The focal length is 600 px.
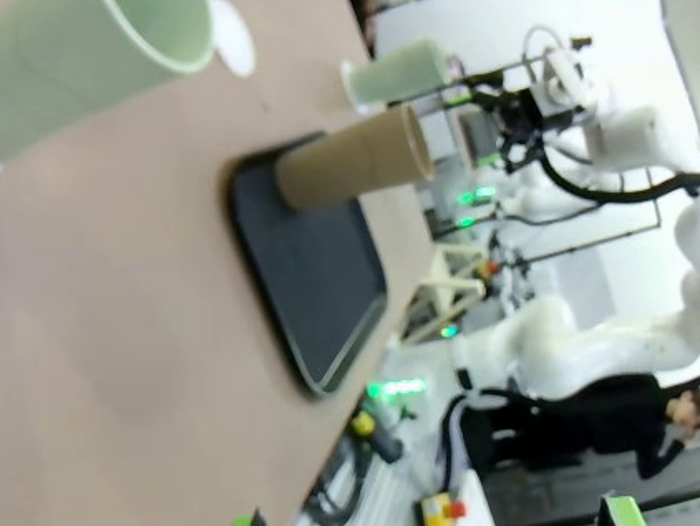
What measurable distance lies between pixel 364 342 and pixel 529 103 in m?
0.40

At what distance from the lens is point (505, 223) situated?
9.662 ft

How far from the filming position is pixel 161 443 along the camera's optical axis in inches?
15.35

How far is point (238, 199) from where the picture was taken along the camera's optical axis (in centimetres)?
55.5

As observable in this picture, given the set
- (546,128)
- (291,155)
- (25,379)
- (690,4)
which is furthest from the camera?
(690,4)

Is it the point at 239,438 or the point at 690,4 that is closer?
the point at 239,438

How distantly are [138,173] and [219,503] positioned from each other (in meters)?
0.26

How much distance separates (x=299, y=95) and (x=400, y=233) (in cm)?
35.2

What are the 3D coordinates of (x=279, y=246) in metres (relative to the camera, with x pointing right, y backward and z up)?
(-0.073, -0.626, 0.018)

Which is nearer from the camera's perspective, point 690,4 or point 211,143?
point 211,143

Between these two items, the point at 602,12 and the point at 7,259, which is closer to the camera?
the point at 7,259

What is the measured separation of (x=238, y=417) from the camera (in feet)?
1.58

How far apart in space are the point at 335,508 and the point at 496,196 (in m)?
2.09

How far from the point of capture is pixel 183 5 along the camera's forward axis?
10.64 inches

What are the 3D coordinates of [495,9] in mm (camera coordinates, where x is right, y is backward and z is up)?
(845, -3336, 1532)

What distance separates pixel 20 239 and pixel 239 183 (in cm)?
27.5

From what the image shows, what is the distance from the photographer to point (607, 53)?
3.33 meters

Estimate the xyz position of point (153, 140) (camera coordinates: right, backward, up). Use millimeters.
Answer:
(-161, -472, 102)

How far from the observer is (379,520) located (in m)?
0.99

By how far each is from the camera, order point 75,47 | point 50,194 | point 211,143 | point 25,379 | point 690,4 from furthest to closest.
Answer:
point 690,4, point 211,143, point 50,194, point 25,379, point 75,47

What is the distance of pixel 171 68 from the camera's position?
0.769ft

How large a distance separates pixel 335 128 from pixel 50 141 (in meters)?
0.57

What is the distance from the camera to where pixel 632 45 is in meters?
3.30
